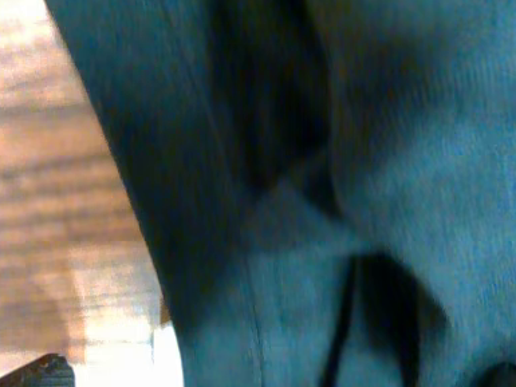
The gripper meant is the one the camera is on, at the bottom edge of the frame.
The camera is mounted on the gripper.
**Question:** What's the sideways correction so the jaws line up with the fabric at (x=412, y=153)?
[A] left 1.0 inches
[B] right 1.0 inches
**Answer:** B

